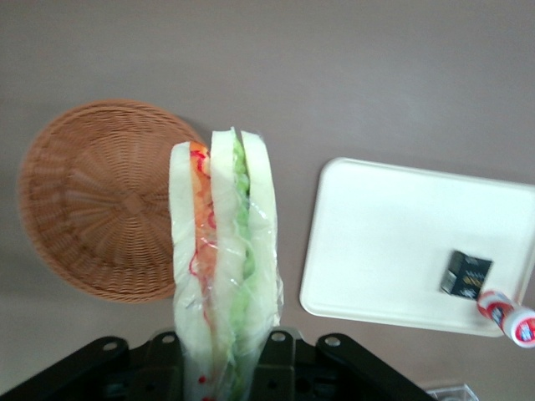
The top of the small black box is 4 cm above the table.
